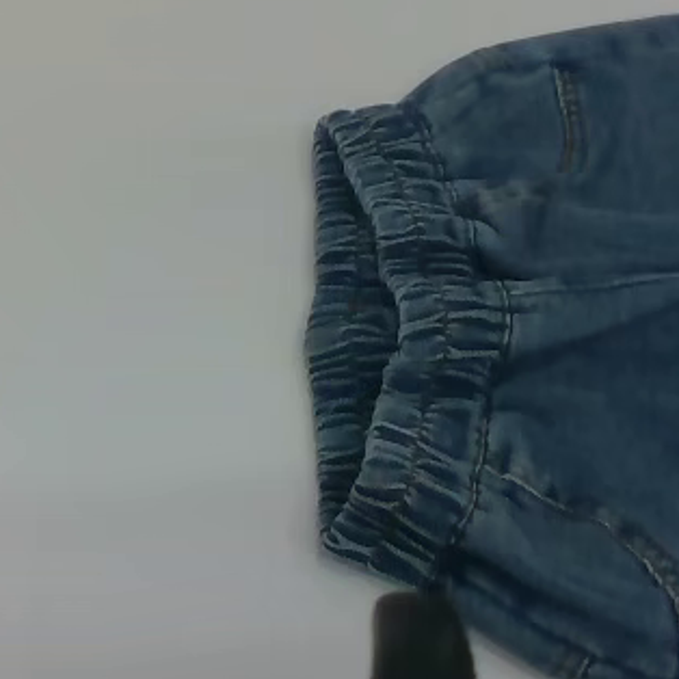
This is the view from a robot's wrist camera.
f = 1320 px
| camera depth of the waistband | 0.502 m |
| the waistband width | 0.078 m |
